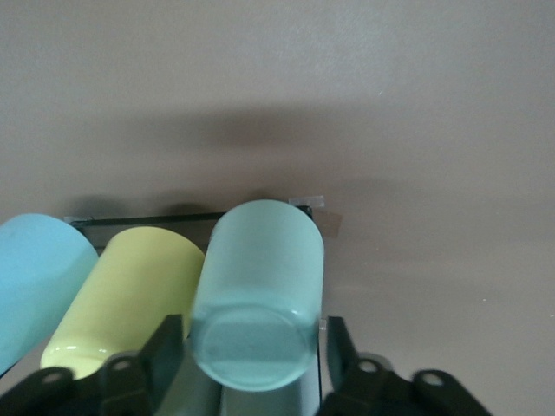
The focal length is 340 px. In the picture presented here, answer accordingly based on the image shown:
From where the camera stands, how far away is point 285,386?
0.204 m

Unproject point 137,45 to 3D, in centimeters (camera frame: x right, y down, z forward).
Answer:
(-10.7, -12.4, 25.1)

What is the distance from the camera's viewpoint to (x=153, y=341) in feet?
0.424

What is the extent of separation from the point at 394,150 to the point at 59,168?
28.5 cm

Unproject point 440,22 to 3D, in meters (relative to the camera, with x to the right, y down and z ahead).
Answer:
(0.115, -0.133, 0.236)

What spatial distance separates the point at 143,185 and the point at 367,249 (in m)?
0.206

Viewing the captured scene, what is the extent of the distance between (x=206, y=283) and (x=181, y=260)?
2.20 inches

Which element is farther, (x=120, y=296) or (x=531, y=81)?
(x=531, y=81)

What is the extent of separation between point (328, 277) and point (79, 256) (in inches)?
8.07

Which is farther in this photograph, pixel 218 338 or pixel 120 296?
pixel 120 296

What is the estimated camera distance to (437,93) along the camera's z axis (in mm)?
253

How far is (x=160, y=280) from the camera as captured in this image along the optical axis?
0.184 metres

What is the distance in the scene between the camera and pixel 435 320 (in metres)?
0.328

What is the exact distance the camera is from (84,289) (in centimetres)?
17.9

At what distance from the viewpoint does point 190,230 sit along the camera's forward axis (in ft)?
0.992

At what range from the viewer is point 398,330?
0.335 meters

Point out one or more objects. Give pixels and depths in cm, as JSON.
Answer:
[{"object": "mint-green cup", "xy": [259, 295], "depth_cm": 13.5}]

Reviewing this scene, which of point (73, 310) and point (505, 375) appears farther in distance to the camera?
point (505, 375)
